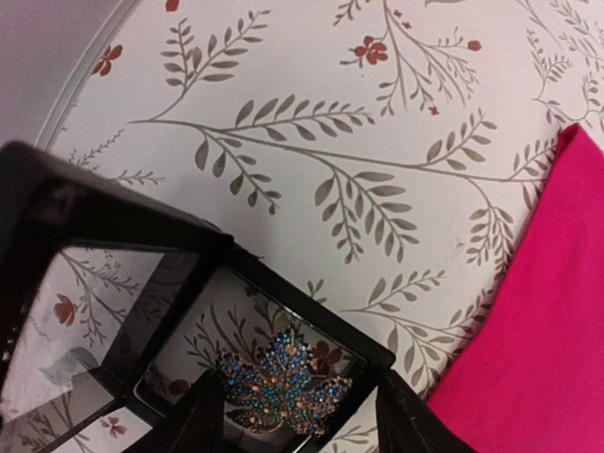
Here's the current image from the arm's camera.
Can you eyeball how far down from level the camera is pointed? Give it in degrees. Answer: 85 deg
